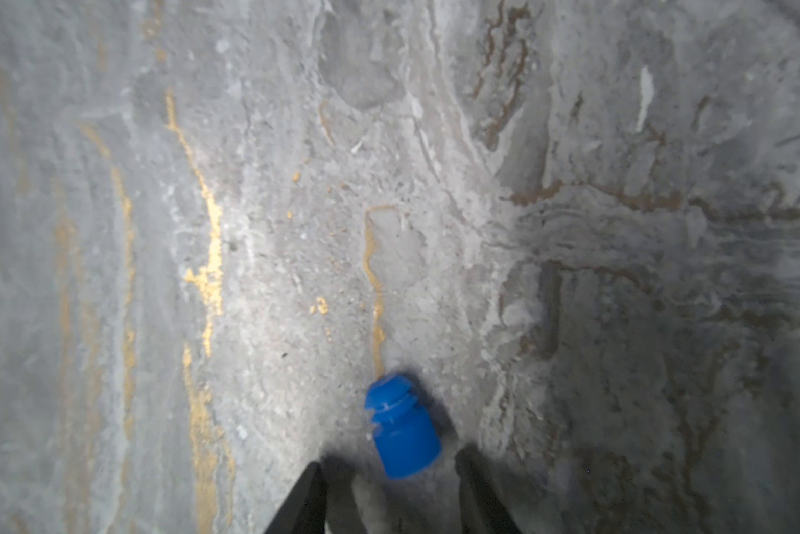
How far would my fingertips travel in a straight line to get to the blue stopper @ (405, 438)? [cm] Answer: about 1.8 cm
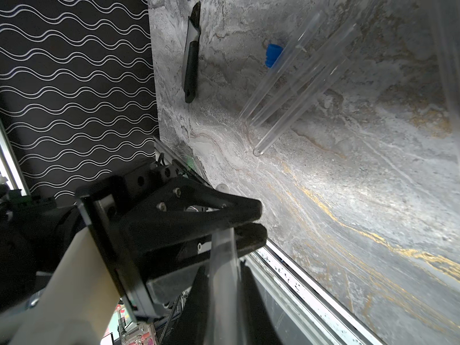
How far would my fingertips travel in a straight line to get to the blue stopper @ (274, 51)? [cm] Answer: about 22.1 cm
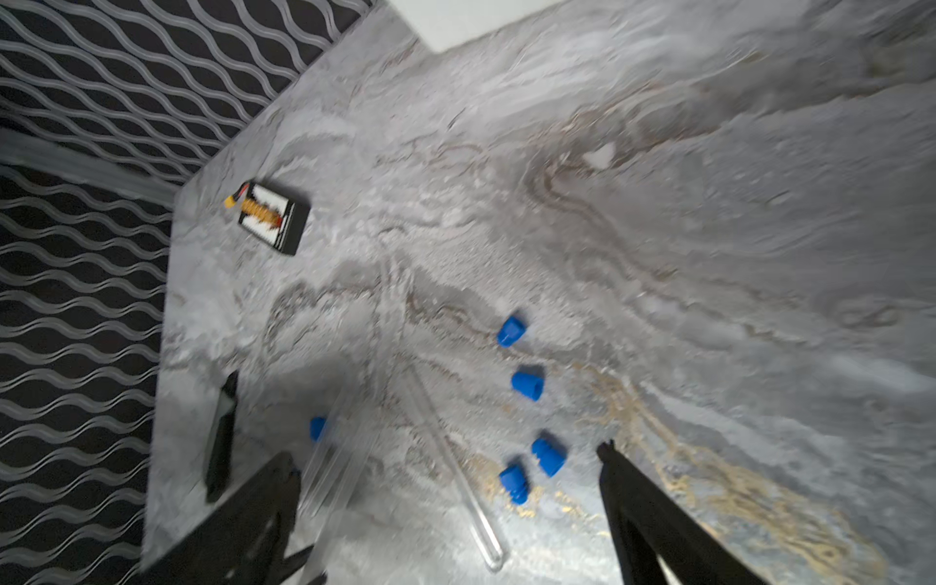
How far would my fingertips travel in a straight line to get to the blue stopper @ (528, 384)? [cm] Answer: about 14.7 cm
